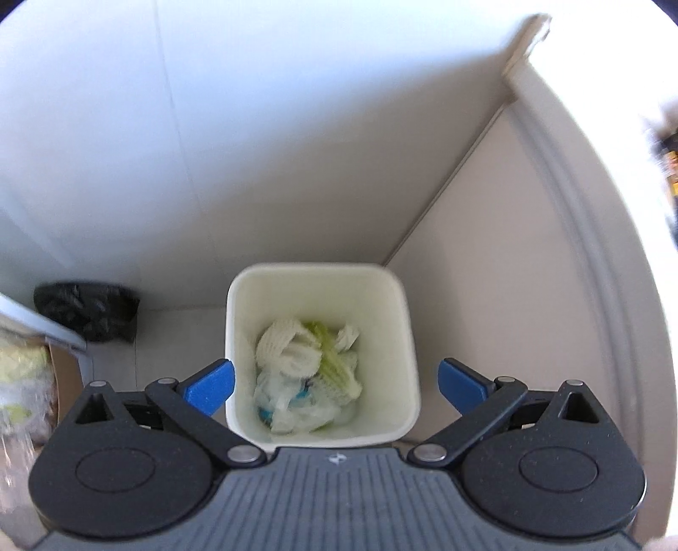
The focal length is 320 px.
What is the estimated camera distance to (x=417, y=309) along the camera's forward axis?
51.8 centimetres

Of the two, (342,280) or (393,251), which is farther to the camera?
(393,251)

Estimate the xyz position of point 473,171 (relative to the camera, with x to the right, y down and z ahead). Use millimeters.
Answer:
(166, -140, 341)

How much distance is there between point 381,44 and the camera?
0.216 metres

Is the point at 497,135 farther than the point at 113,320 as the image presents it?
No

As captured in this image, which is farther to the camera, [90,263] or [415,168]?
[90,263]

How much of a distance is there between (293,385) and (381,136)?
14.51 inches

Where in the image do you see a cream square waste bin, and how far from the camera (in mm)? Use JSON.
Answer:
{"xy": [382, 305], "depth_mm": 413}

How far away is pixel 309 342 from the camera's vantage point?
0.473m

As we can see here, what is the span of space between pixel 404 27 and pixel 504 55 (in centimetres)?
11.1

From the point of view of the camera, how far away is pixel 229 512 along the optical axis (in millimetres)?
39

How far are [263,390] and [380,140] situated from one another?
1.261 ft

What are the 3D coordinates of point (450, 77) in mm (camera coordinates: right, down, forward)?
(115, -211, 253)

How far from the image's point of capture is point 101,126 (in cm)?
22.7

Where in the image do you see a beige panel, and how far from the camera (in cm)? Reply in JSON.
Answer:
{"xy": [487, 254], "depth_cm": 33.6}

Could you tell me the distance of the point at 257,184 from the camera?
376 mm

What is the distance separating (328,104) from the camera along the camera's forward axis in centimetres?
27.9

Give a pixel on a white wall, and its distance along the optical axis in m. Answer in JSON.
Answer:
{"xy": [212, 148], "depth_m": 0.306}

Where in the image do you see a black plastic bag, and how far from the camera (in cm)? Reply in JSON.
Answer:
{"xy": [89, 312], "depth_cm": 52.9}

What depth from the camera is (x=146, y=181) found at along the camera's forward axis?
0.324 metres

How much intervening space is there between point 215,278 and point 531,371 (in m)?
0.568
